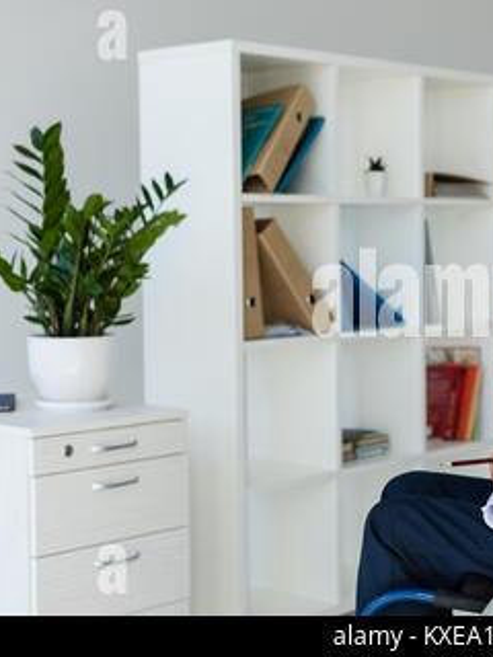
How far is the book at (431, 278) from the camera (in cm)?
384.2
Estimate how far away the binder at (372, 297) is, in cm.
352.3
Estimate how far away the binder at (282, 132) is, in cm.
322.1
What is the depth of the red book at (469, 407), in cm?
396.7
